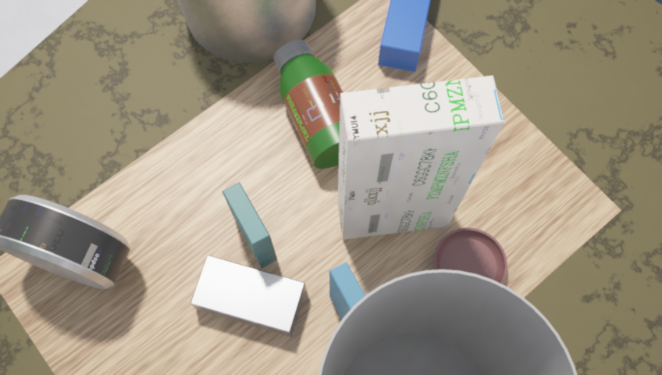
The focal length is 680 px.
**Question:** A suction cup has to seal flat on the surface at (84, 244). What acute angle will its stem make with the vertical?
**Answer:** 41°

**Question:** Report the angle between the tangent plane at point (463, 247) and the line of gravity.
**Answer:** 90°

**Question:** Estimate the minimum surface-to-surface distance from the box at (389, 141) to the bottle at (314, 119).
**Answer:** 0.030 meters

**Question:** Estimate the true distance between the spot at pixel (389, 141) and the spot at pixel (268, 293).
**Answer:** 0.174 meters

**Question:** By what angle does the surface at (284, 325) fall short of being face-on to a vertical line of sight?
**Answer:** 1°

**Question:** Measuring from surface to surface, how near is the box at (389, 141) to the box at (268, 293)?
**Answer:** 0.045 meters

